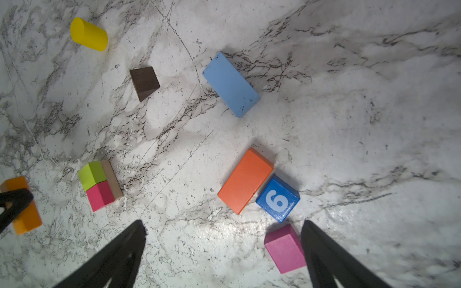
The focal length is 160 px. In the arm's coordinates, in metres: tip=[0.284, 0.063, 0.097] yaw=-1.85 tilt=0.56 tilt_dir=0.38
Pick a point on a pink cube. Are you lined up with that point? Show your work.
Pink cube: at (282, 243)
Where the gripper would land: (248, 190)
Error right in the picture ~ 0.033 m
Error up in the picture ~ -0.046 m
Picture right, in the arm's axes = (cos(yaw), sin(yaw)) = (cos(-1.85), sin(-1.85)) = (-0.276, -0.961)
Picture up, in the arm's axes = (-sin(yaw), cos(yaw)) = (0.961, -0.276)
Move = error right * picture right + error up * picture up = 0.033 * (-0.276, -0.961) + (-0.046) * (0.961, -0.276) = (-0.053, -0.019) m
Goal = tip + move = (0.284, 0.063) + (-0.053, -0.019) = (0.231, 0.044) m
Distance to move = sqrt((-0.053)**2 + (-0.019)**2) = 0.056 m
Lined up (within 0.02 m)? 0.056 >= 0.02, so no
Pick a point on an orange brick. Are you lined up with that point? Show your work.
Orange brick: at (253, 169)
Where the gripper would land: (248, 190)
Error right in the picture ~ 0.006 m
Error up in the picture ~ 0.020 m
Picture right, in the arm's axes = (cos(yaw), sin(yaw)) = (cos(-1.85), sin(-1.85)) = (-0.276, -0.961)
Picture up, in the arm's axes = (-sin(yaw), cos(yaw)) = (0.961, -0.276)
Move = error right * picture right + error up * picture up = 0.006 * (-0.276, -0.961) + 0.020 * (0.961, -0.276) = (0.018, -0.011) m
Goal = tip + move = (0.284, 0.063) + (0.018, -0.011) = (0.302, 0.052) m
Distance to move = sqrt(0.018**2 + (-0.011)**2) = 0.021 m
Lined up (within 0.02 m)? 0.021 >= 0.02, so no
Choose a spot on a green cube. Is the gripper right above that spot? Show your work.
Green cube: at (92, 175)
Where the gripper would land: (248, 190)
Error right in the picture ~ -0.213 m
Error up in the picture ~ 0.000 m
Picture right, in the arm's axes = (cos(yaw), sin(yaw)) = (cos(-1.85), sin(-1.85)) = (-0.276, -0.961)
Picture up, in the arm's axes = (-sin(yaw), cos(yaw)) = (0.961, -0.276)
Move = error right * picture right + error up * picture up = -0.213 * (-0.276, -0.961) + 0.000 * (0.961, -0.276) = (0.059, 0.205) m
Goal = tip + move = (0.284, 0.063) + (0.059, 0.205) = (0.343, 0.268) m
Distance to move = sqrt(0.059**2 + 0.205**2) = 0.213 m
Lined up (within 0.02 m)? 0.213 >= 0.02, so no
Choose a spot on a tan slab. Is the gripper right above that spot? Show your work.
Tan slab: at (108, 169)
Where the gripper would land: (248, 190)
Error right in the picture ~ -0.215 m
Error up in the picture ~ 0.003 m
Picture right, in the arm's axes = (cos(yaw), sin(yaw)) = (cos(-1.85), sin(-1.85)) = (-0.276, -0.961)
Picture up, in the arm's axes = (-sin(yaw), cos(yaw)) = (0.961, -0.276)
Move = error right * picture right + error up * picture up = -0.215 * (-0.276, -0.961) + 0.003 * (0.961, -0.276) = (0.062, 0.206) m
Goal = tip + move = (0.284, 0.063) + (0.062, 0.206) = (0.346, 0.269) m
Distance to move = sqrt(0.062**2 + 0.206**2) = 0.215 m
Lined up (within 0.02 m)? 0.215 >= 0.02, so no
